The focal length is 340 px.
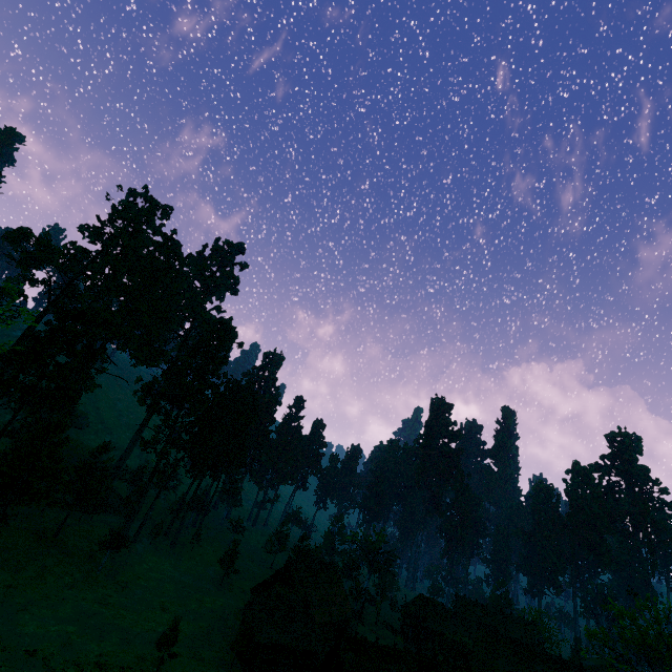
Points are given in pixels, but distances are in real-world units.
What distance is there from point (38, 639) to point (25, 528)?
18354mm

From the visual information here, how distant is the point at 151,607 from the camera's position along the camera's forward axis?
119 feet

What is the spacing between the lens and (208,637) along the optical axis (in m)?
34.7

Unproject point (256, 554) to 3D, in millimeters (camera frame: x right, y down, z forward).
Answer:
(-16221, 44795, 68750)

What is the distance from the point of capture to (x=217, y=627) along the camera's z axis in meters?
37.2

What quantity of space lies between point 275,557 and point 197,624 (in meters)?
33.4

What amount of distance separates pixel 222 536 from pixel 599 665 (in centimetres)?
7582

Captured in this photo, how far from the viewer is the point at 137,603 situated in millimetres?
36219

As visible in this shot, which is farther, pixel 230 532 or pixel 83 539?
pixel 230 532

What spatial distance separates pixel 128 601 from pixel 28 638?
12.1 meters

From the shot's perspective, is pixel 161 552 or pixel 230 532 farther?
pixel 230 532

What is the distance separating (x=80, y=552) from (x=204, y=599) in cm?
1583

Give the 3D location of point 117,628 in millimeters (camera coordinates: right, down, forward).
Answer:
(-20025, 26749, 30734)

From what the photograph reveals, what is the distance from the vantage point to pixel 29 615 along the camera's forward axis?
92.9 feet

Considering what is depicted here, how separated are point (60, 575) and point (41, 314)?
3706 cm

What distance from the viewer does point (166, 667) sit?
2783 cm

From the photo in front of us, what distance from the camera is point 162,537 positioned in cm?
5922

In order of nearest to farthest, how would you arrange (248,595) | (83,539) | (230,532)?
(83,539)
(248,595)
(230,532)

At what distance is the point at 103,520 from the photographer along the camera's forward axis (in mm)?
51719

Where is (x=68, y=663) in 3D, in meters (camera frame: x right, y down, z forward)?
(-19.60, 23.99, 24.64)

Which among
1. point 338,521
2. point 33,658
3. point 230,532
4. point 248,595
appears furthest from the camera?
point 338,521

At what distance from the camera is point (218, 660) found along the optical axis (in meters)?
31.5

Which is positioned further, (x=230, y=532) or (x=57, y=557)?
(x=230, y=532)
